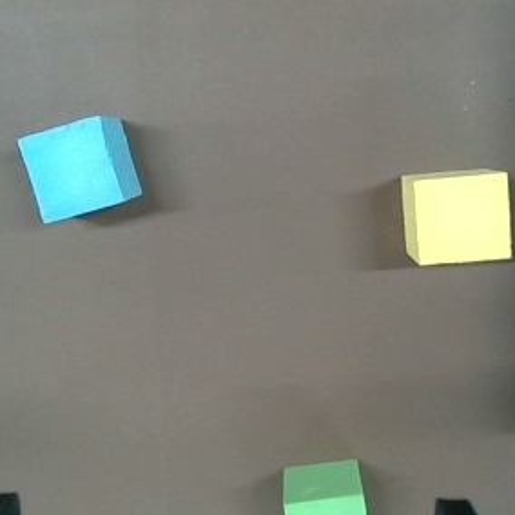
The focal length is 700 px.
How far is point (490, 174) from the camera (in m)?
0.48
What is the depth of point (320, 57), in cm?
52.4
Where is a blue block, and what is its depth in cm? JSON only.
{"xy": [80, 165], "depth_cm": 48.1}
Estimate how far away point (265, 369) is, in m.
0.56
